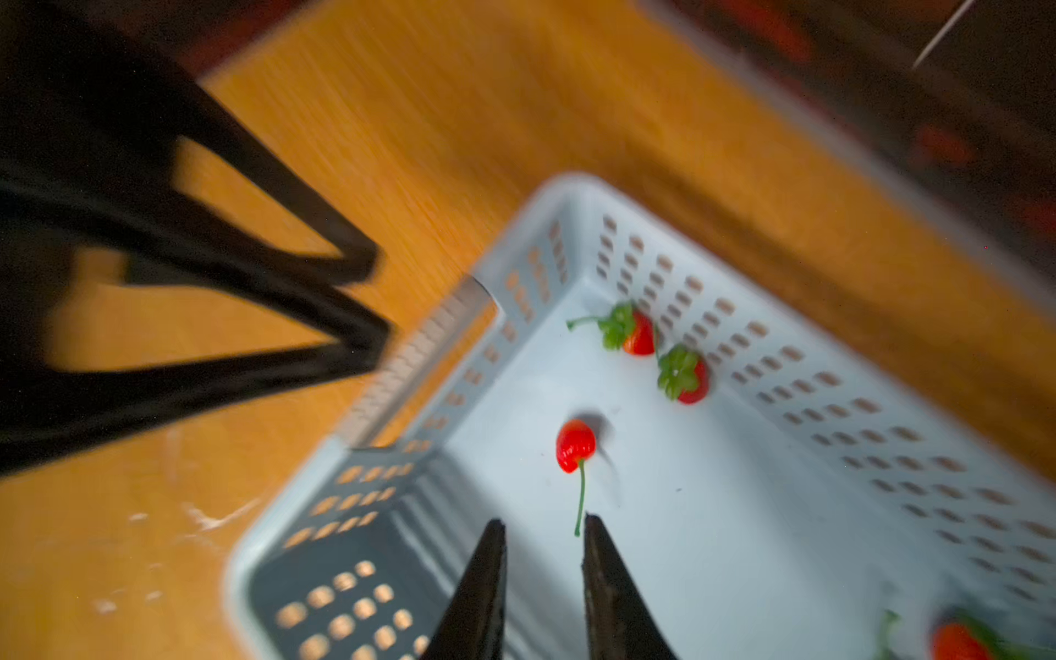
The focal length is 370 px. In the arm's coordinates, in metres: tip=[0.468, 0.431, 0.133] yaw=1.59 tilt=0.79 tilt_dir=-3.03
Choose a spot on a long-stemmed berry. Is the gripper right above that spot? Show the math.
Long-stemmed berry: at (576, 446)
Where the gripper would land: (532, 539)
Offset right in the image: about 0.014 m
Offset up in the image: about 0.025 m
Image right, in the arm's axes = (cos(yaw), sin(yaw)) = (cos(1.59), sin(1.59)) = (-0.019, 1.000)
Image up, in the arm's axes = (-sin(yaw), cos(yaw)) = (-1.000, -0.019)
Move = offset right * image right + offset up * image up = 0.014 * (-0.019, 1.000) + 0.025 * (-1.000, -0.019) = (-0.025, 0.014) m
Goal = tip + move = (0.468, 0.431) + (-0.025, 0.014) = (0.443, 0.445) m
Distance to move = sqrt((-0.025)^2 + 0.014^2) = 0.029 m
Lined up (within 0.02 m)? 0.029 >= 0.02, so no
